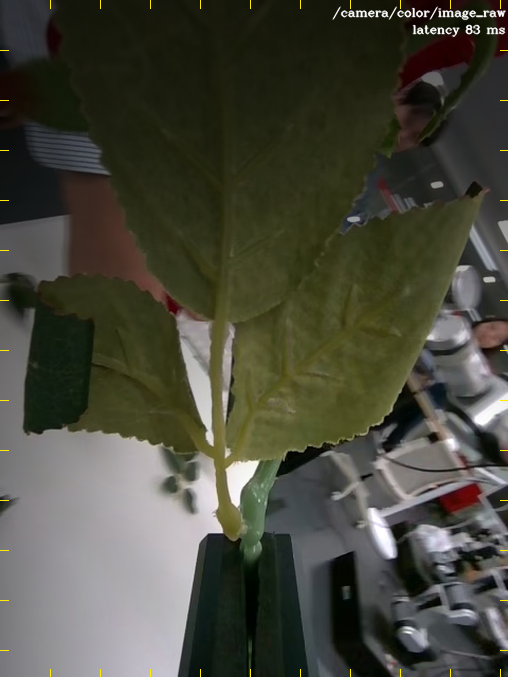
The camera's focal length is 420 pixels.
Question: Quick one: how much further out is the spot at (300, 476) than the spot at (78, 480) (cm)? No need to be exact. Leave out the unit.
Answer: 244

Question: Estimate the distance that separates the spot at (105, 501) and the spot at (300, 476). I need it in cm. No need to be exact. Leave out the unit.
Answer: 261

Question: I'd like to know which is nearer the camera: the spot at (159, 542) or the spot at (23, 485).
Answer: spot at (23, 485)

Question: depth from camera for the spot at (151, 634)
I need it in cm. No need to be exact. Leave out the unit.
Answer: 52

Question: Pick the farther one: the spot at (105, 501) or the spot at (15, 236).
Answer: spot at (15, 236)

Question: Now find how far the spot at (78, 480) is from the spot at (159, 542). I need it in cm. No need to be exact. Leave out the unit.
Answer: 16

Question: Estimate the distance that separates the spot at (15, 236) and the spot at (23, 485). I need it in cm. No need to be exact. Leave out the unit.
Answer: 42

